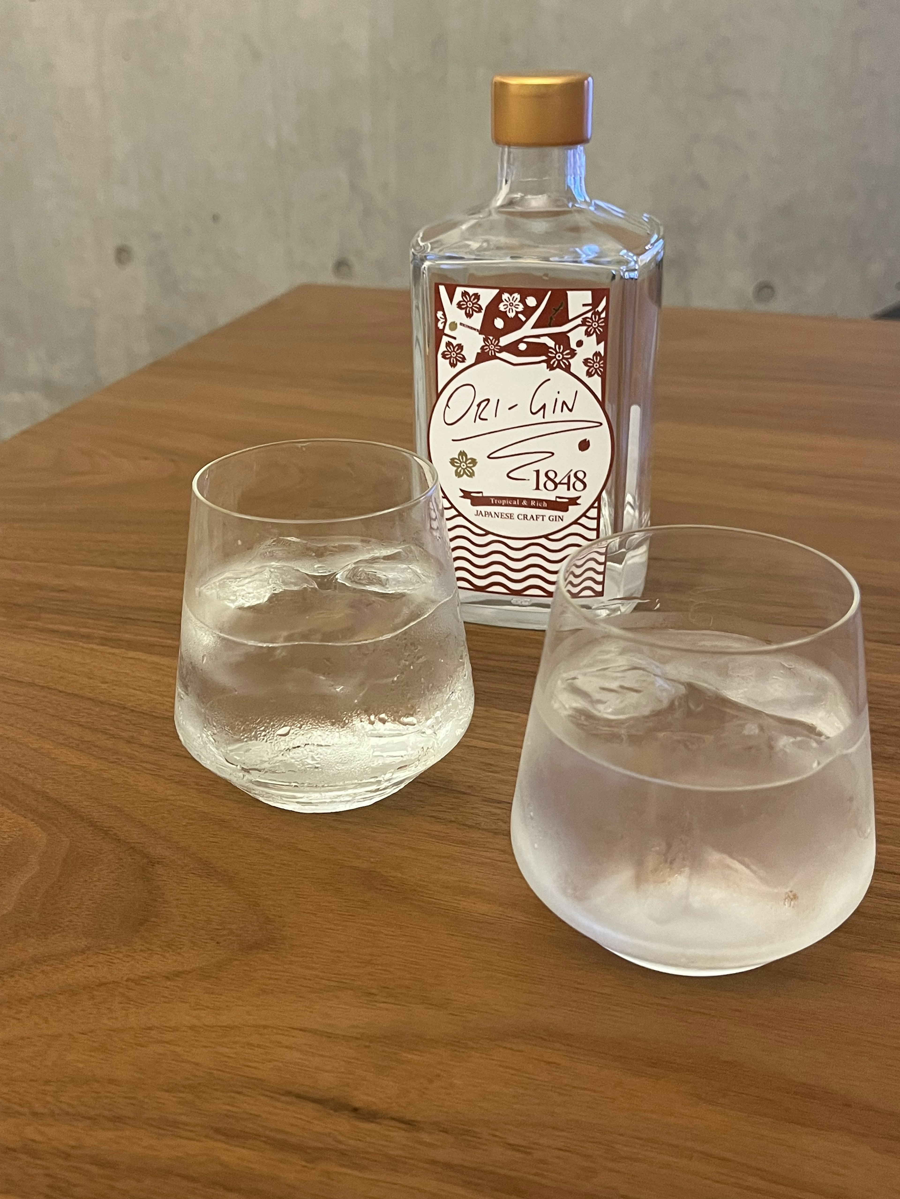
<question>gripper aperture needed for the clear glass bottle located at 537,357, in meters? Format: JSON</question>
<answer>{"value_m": 0.085}</answer>
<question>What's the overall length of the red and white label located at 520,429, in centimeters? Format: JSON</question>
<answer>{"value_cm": 11.2}</answer>
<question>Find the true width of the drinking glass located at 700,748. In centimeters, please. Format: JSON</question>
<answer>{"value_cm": 9.1}</answer>
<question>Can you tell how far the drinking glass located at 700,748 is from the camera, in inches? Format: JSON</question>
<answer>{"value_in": 18.1}</answer>
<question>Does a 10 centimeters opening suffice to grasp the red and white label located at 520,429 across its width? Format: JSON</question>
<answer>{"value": true}</answer>
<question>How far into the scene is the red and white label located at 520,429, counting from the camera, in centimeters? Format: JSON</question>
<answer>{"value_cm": 62.8}</answer>
